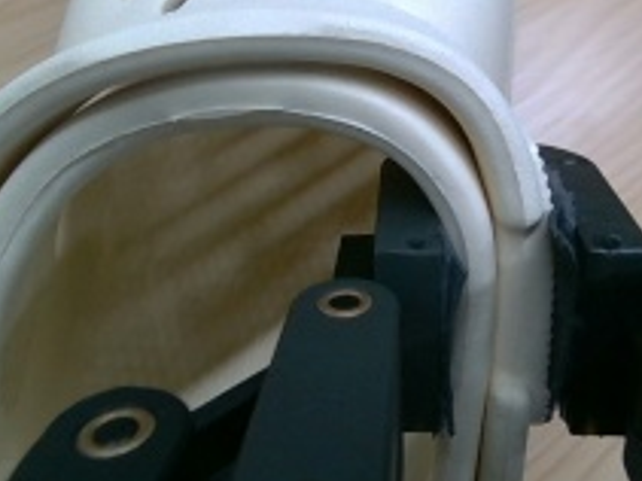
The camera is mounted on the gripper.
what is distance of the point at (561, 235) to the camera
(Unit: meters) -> It's about 0.083 m away.
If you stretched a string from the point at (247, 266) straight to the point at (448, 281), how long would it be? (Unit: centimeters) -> 12.3 cm
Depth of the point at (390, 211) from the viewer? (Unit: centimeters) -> That's 8.7 cm.
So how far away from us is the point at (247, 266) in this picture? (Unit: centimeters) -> About 19.8 cm from the camera.
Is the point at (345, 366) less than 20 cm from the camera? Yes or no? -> yes
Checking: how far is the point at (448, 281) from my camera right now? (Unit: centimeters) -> 8.0 cm from the camera.
